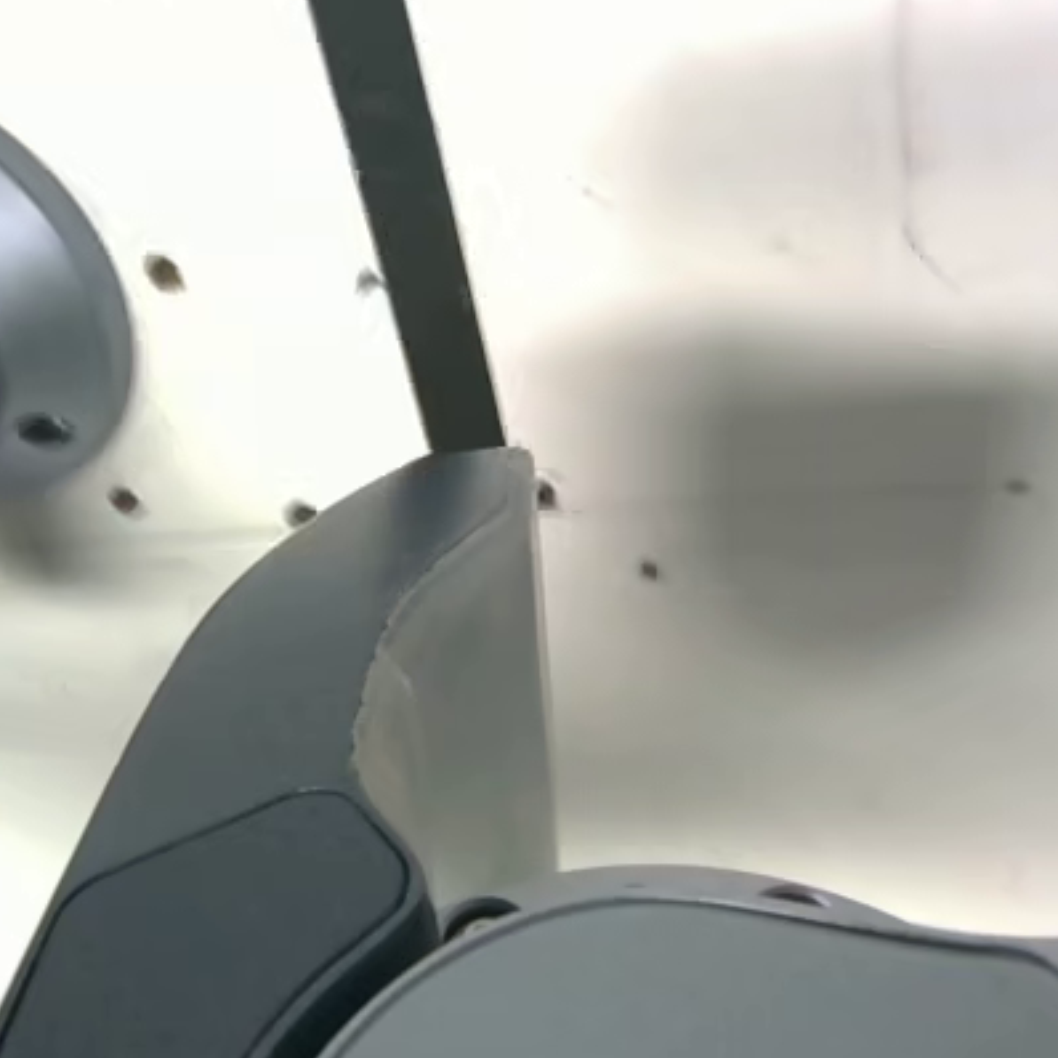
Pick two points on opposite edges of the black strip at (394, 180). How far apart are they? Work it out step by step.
True size ≈ 1.9 cm
Endpoints: (360, 189), (443, 168)
Size in pixels = √((443 − 360)² + (189 − 168)²) = 86 px
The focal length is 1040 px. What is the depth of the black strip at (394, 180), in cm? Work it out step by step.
Distance from the camera = focal length × true size ÷ size in pixels = 1040 × 1.9 ÷ 86 = 23.0 cm
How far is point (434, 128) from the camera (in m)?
0.213
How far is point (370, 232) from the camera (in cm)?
22.8
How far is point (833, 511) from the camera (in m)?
0.250
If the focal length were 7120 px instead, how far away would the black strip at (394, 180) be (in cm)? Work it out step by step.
Distance from the camera = focal length × true size ÷ size in pixels = 7120 × 1.9 ÷ 86 = 157.3 cm
